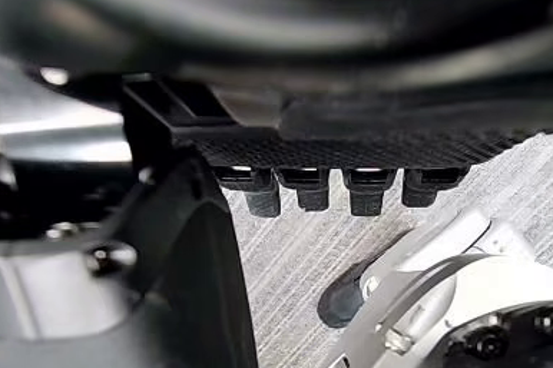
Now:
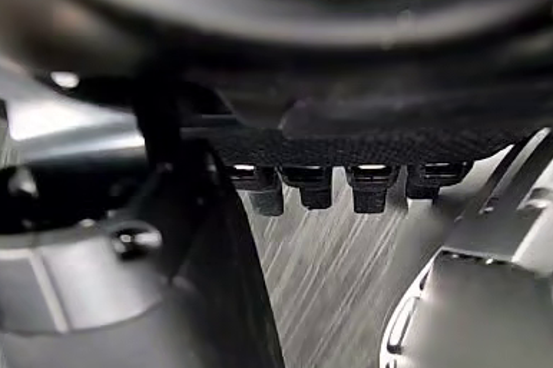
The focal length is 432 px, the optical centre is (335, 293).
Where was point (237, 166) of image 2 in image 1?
on the gripper
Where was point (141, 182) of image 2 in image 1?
on the gripper
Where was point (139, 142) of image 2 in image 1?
moved
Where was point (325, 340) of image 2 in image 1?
out of view
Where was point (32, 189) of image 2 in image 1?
on the gripper
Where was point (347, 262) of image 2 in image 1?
out of view
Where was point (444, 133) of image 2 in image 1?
on the gripper
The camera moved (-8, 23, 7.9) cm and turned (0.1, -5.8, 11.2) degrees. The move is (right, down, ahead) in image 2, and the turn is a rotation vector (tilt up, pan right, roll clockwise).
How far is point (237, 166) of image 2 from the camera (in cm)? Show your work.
Match in image 1: it moves with the camera, so can't triangulate
Depth ≈ 9.5 cm
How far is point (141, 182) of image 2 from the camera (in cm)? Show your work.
Match in image 1: it moves with the camera, so can't triangulate
Depth ≈ 5.0 cm
